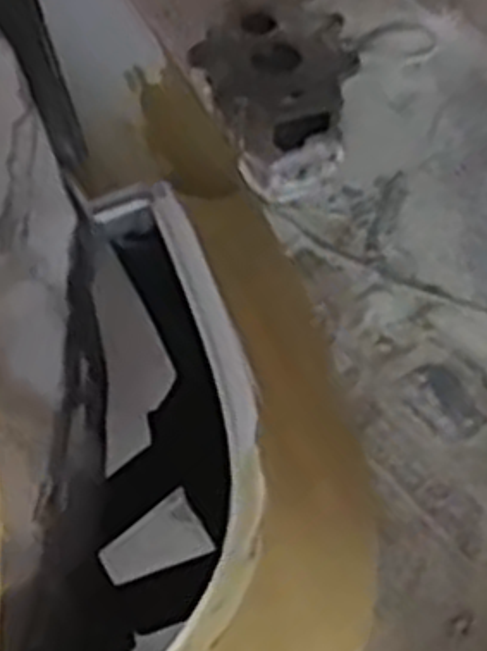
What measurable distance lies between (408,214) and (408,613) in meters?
0.670

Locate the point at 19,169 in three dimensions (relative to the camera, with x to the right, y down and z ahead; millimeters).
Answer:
(-117, -81, 618)

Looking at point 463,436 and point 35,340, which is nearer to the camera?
point 35,340

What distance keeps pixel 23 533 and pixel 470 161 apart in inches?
57.63

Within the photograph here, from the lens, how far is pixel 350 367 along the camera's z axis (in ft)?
5.514

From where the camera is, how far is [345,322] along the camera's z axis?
68.08 inches

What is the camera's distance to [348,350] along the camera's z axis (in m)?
1.707

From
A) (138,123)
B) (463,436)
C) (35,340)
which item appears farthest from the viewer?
(463,436)

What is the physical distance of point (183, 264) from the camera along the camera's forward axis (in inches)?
26.92

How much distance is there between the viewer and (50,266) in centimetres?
71.0

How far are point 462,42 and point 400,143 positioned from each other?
27.4cm

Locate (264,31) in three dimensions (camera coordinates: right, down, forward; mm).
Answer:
(30, -454, 1883)

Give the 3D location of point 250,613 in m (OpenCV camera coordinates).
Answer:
(0.003, 0.144, 0.586)

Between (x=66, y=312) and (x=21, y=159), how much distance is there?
128 millimetres

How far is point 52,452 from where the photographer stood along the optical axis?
0.657 m

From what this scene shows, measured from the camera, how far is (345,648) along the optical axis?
2.278 ft

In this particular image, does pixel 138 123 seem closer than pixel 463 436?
Yes

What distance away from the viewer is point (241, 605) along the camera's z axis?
58.0 cm

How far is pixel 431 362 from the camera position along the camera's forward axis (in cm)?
169.7

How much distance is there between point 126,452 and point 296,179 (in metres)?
0.960

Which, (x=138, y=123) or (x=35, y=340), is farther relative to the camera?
(x=138, y=123)

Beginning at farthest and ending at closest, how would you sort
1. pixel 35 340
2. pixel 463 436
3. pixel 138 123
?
pixel 463 436
pixel 138 123
pixel 35 340

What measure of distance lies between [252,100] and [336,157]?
166 mm
